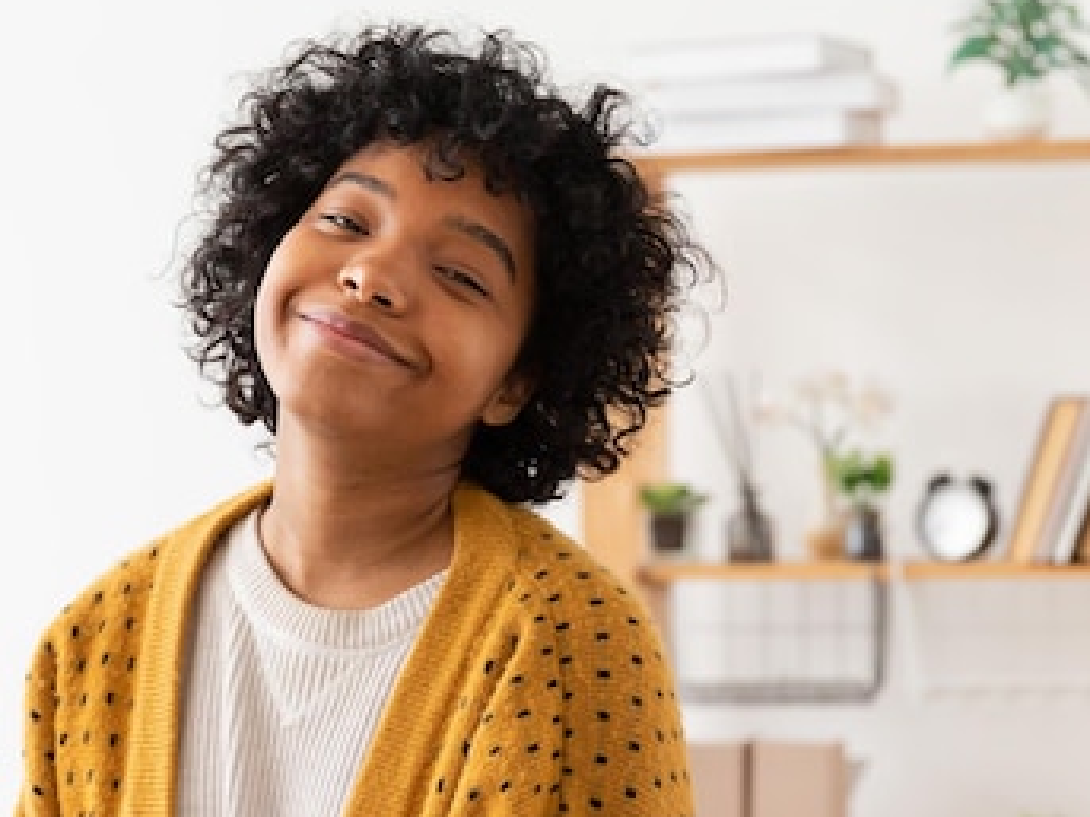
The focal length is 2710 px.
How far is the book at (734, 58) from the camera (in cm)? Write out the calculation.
Endpoints: (627, 65), (872, 51)
True size ≈ 27.6 cm
Apparent size = √((872 - 627)² + (65 - 51)²) = 245 px
Distance = focal length × true size / apparent size = 2710 × 27.6 / 245 = 305.3 cm
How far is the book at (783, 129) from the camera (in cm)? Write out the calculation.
Endpoints: (658, 136), (884, 127)
True size ≈ 25.8 cm
Apparent size = √((884 - 658)² + (136 - 127)²) = 226 px
Distance = focal length × true size / apparent size = 2710 × 25.8 / 226 = 309.4 cm
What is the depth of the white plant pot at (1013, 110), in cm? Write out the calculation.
Endpoints: (982, 110), (1053, 110)
True size ≈ 8.1 cm
Apparent size = 1053 - 982 = 71 px
Distance = focal length × true size / apparent size = 2710 × 8.1 / 71 = 309.2 cm
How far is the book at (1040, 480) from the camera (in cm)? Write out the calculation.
Endpoints: (1068, 395), (1021, 564)
True size ≈ 20.4 cm
Apparent size = √((1068 - 1021)² + (564 - 395)²) = 175 px
Distance = focal length × true size / apparent size = 2710 × 20.4 / 175 = 315.9 cm
